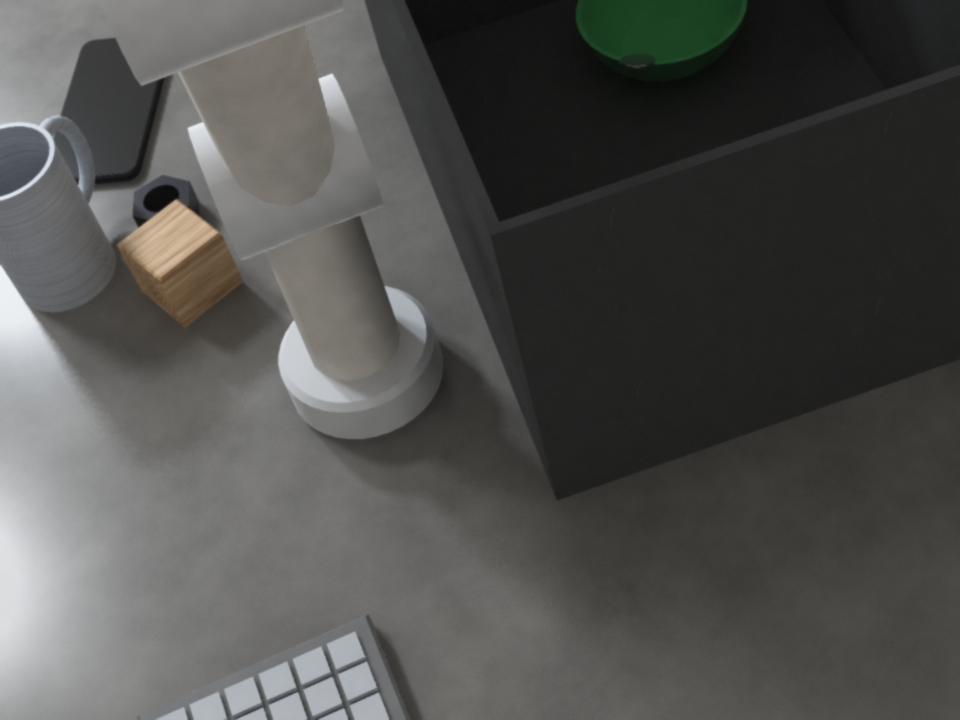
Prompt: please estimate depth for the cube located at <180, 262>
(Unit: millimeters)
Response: about 927 millimetres

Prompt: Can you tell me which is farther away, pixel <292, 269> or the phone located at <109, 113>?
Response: the phone located at <109, 113>

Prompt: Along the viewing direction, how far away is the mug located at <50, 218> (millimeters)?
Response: about 930 millimetres

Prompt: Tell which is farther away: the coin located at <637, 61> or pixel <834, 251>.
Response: the coin located at <637, 61>

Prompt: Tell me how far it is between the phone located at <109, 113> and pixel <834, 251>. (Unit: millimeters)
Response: about 570 millimetres

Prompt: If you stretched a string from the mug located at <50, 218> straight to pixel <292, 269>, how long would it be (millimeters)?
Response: about 219 millimetres

